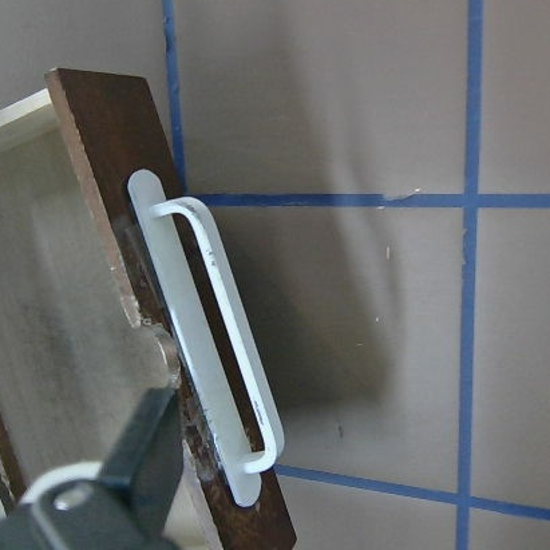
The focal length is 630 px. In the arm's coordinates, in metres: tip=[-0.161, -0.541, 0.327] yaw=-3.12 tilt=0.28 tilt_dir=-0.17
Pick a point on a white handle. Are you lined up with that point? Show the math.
White handle: pixel (241, 465)
Where the gripper would land: (462, 238)
Gap right in the image ≈ -0.112 m
Gap up in the image ≈ -0.117 m
Image right, in the arm's axes = (cos(yaw), sin(yaw)) = (cos(-3.12), sin(-3.12)) = (-1.000, -0.022)
Image up, in the arm's axes = (-sin(yaw), cos(yaw)) = (0.022, -1.000)
Move = gap right × image right + gap up × image up = -0.112 × (-1.000, -0.022) + (-0.117) × (0.022, -1.000) = (0.109, 0.119) m
Goal = tip + move = (-0.161, -0.541) + (0.109, 0.119) = (-0.052, -0.422) m
Length of the move = √(0.109² + 0.119²) = 0.161 m
Lined up (within 0.02 m)? 0.161 ≥ 0.02, so no
